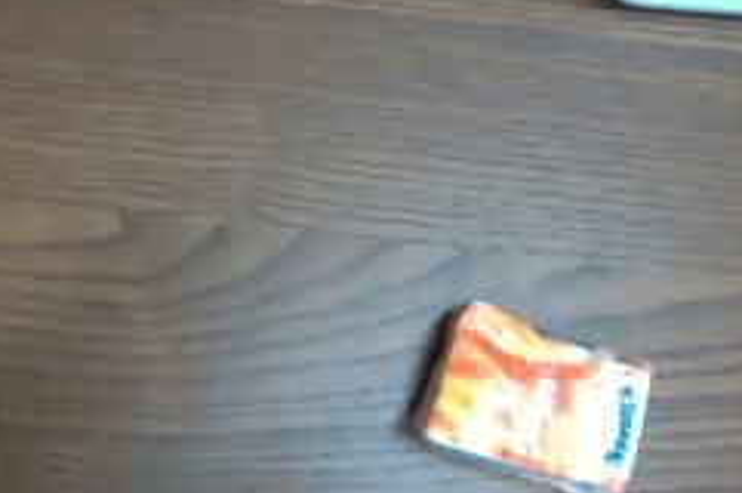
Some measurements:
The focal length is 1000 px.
- What width must the gripper clear to close on the orange box?
A. 2.0 inches B. 3.3 inches
- A
- Measure the orange box for me, longest side.
A. 1.5 inches B. 12.4 inches C. 3.0 inches D. 6.1 inches
- C
- How much distance separates the camera from the orange box?
A. 8.4 inches B. 13.8 inches
- B
